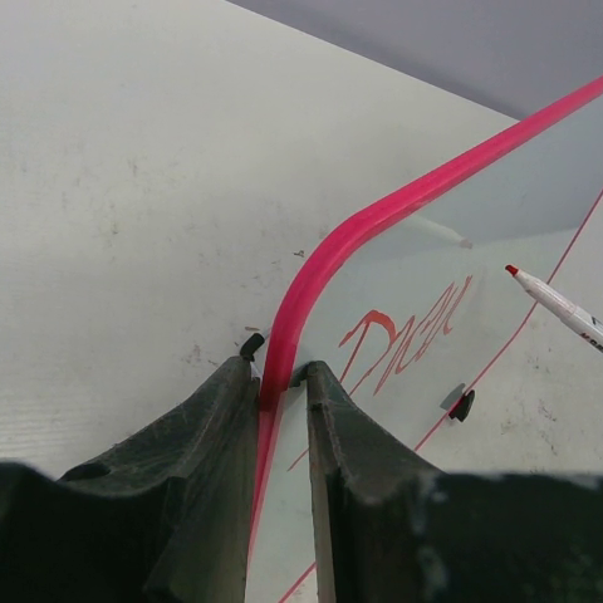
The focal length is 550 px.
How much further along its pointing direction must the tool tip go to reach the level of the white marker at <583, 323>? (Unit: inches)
2.6 inches.

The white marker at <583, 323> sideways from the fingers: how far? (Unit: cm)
Right by 13.1 centimetres.

